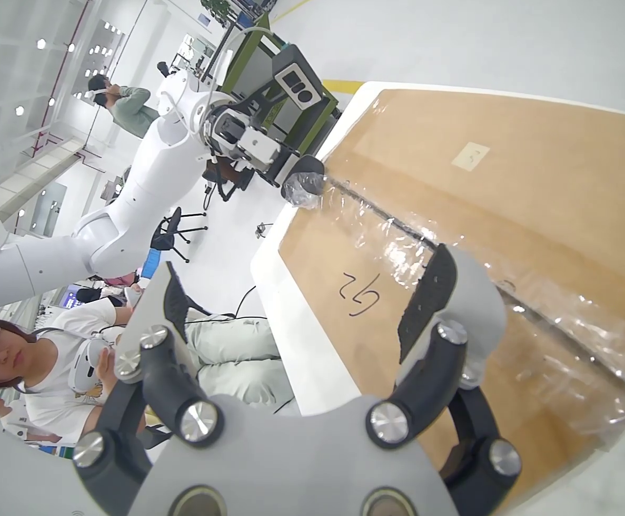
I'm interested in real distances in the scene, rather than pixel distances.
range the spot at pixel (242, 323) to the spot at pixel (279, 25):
5.488 metres
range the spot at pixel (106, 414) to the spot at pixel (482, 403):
0.110 metres
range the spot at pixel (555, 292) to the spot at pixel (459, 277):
0.088 metres
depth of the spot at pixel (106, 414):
0.067 metres
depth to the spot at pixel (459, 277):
0.081 metres
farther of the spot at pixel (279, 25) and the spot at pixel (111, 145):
The spot at pixel (111, 145)
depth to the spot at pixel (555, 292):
0.123 metres
